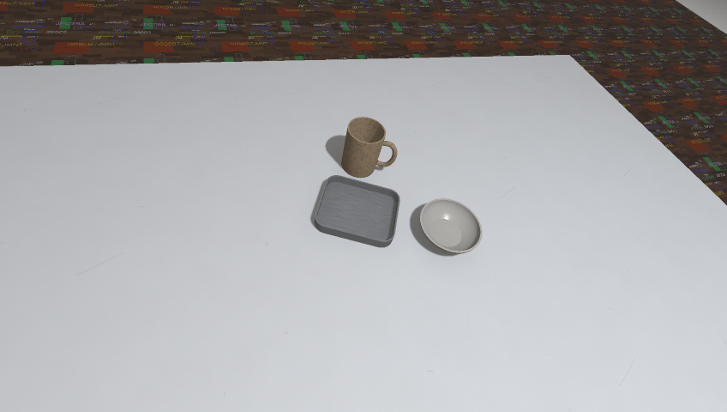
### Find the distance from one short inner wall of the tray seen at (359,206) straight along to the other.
142 mm

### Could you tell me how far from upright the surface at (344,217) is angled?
90°

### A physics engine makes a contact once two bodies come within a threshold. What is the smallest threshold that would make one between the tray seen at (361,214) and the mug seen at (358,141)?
24 mm

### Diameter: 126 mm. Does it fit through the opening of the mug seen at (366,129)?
No

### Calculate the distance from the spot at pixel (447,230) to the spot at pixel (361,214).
170 mm

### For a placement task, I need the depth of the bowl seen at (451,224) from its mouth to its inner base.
28 mm

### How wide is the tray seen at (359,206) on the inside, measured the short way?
120 mm

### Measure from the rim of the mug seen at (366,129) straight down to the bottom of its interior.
94 mm

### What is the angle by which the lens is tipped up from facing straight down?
38°

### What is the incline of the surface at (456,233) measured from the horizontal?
1°

